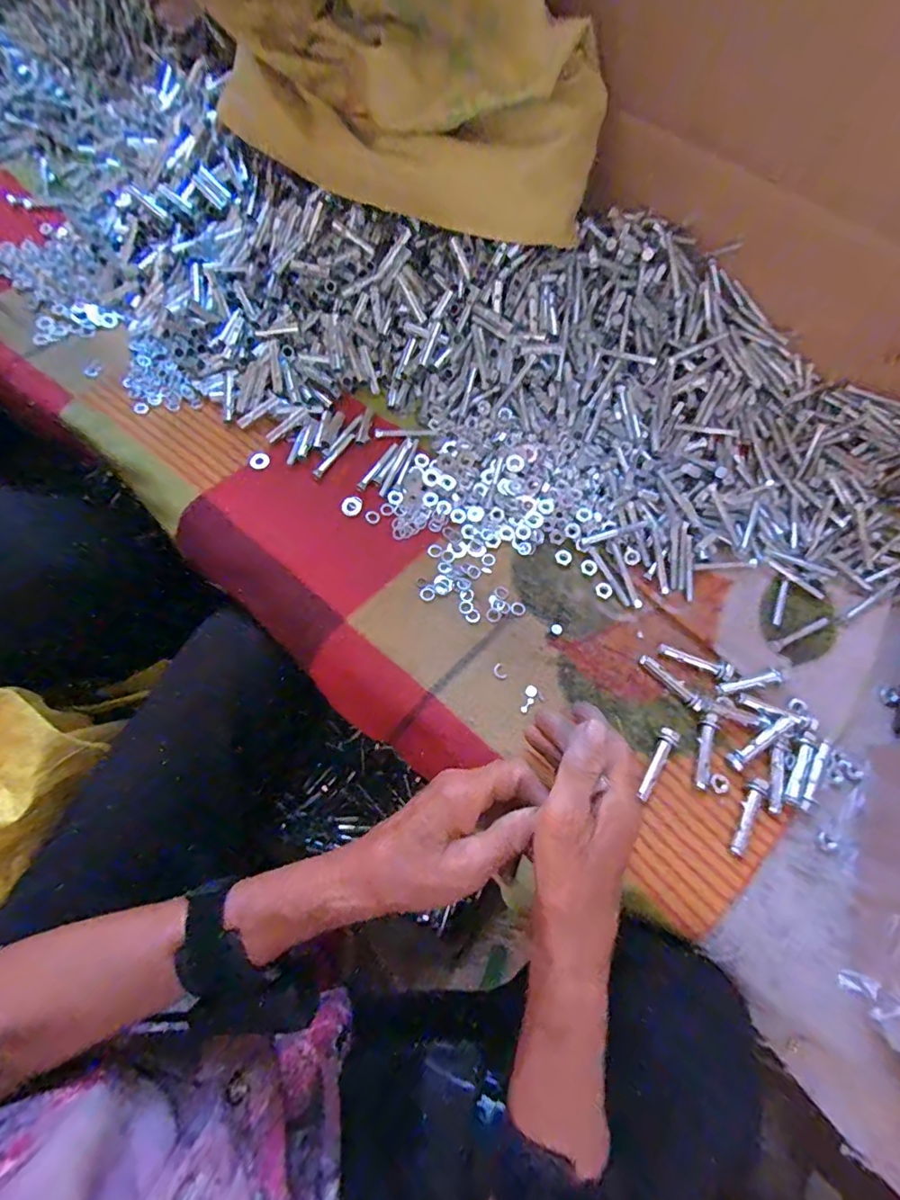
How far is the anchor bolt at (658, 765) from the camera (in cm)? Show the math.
Endpoints: (671, 728), (644, 803)
Real size ≈ 6.0 cm
Size in the image = √((671 - 644)² + (803 - 728)²) = 80 px
Focal length ≈ 520 px
Depth = focal length · real size / size in the image = 520 · 6.0 / 80 = 39.0 cm
